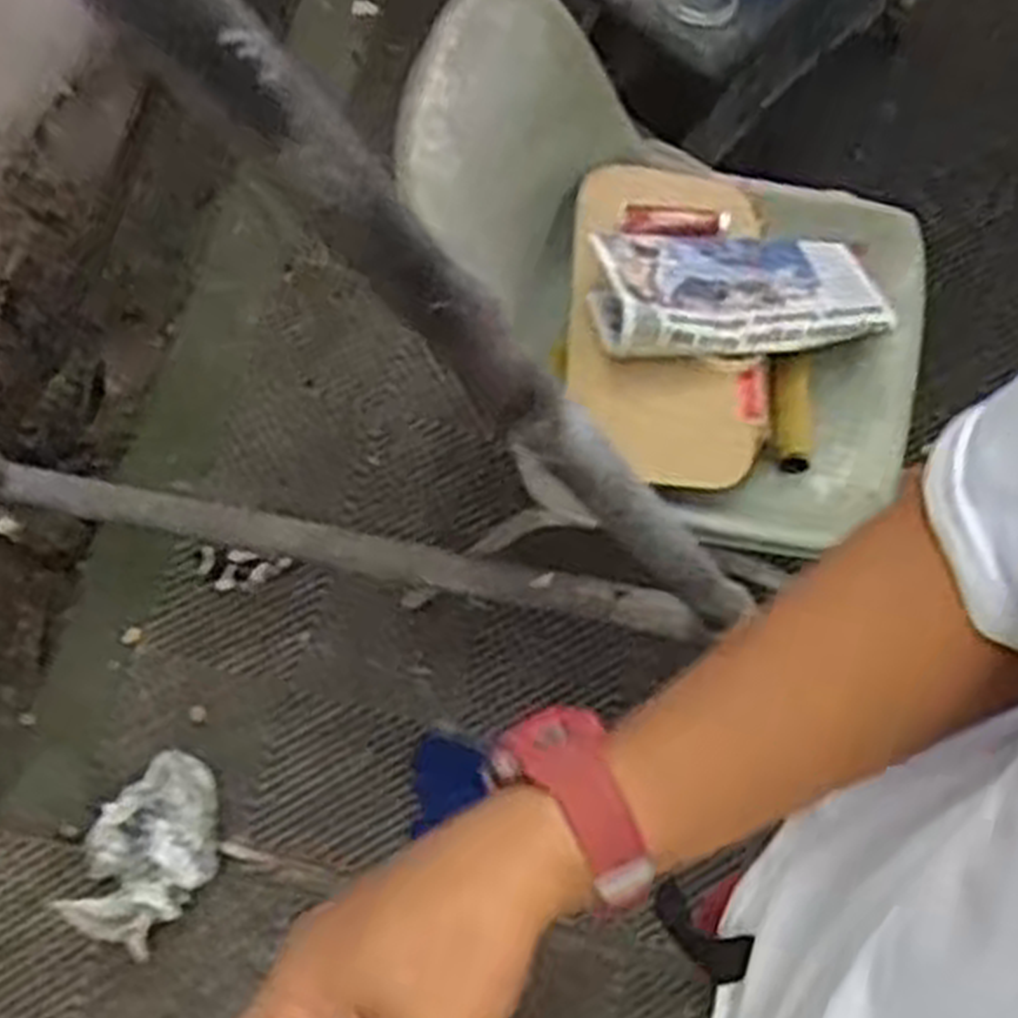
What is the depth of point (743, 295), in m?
1.279
